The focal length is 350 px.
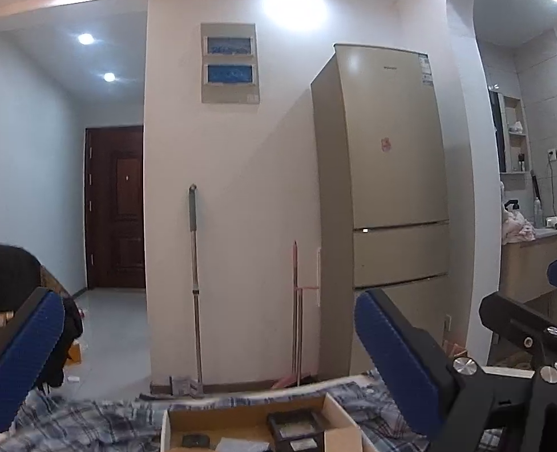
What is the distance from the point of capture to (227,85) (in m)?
1.824

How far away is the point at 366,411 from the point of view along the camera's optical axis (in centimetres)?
46.9

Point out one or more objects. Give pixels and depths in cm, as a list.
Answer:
- blue plaid cloth (85, 448): 32.9 cm
- beige block (343, 447): 36.2 cm
- shallow cardboard box (188, 417): 43.5 cm

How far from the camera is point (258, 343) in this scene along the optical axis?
1.877m

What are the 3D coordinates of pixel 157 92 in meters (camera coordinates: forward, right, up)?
(1.748, -0.654, 0.735)

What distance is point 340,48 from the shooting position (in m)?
1.432

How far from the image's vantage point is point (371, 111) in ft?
4.811

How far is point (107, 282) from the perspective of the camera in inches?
162.96

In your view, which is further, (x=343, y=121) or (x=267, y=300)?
(x=267, y=300)

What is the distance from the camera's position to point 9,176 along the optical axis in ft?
7.176

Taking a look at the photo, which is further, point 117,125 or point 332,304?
point 117,125

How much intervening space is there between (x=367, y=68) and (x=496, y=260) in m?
1.288

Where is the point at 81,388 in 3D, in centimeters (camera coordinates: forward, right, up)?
(169.6, -111.1, -101.8)

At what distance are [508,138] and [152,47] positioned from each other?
2.970m

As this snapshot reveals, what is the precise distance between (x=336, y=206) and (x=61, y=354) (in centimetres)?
146.8

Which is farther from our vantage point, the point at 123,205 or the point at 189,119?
the point at 123,205

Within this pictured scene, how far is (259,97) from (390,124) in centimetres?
77.0

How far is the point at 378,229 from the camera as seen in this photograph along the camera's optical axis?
4.894ft
